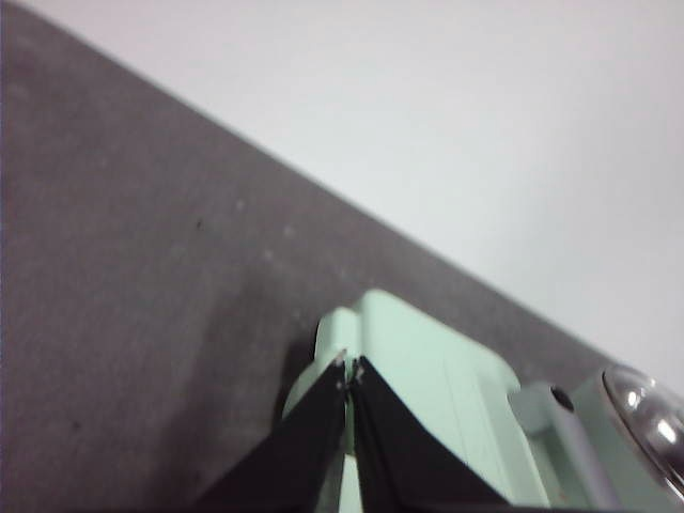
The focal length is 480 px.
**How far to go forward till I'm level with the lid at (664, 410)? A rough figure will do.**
Approx. 9 in.

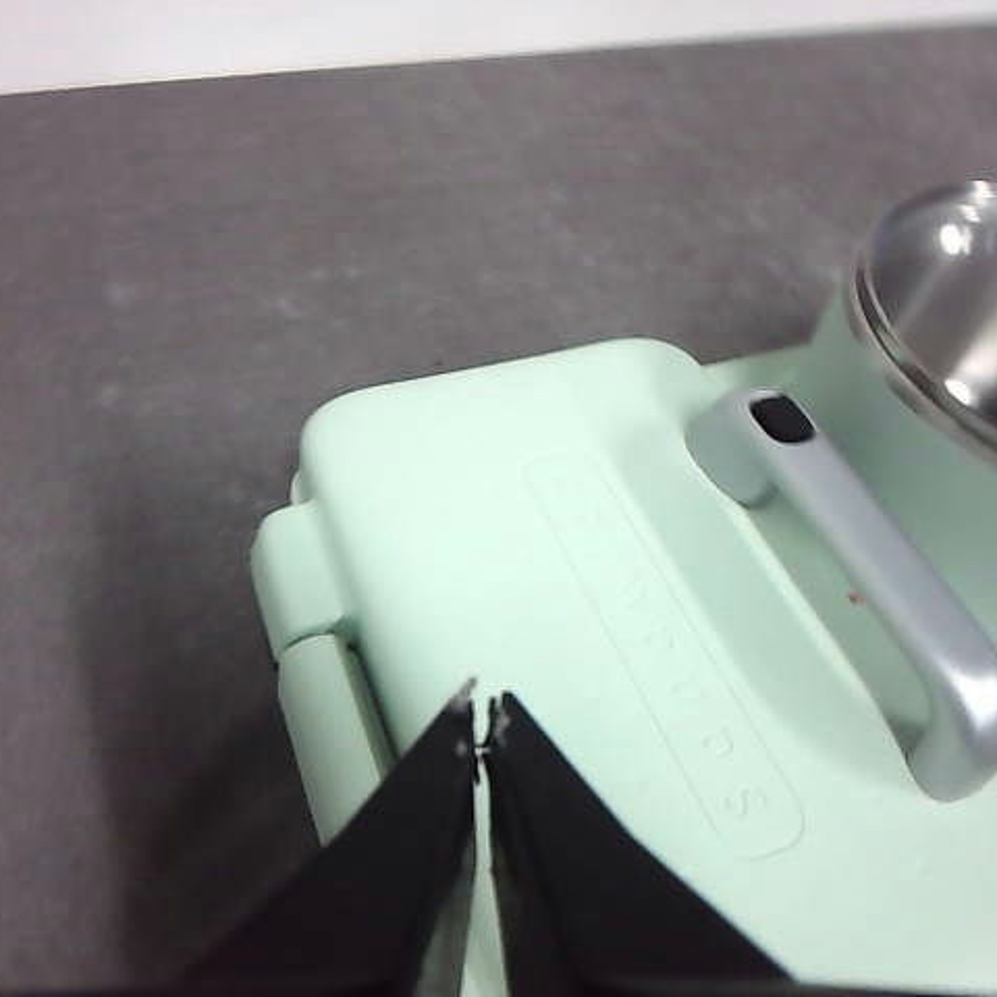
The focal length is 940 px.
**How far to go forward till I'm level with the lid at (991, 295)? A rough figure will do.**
Approx. 9 in.

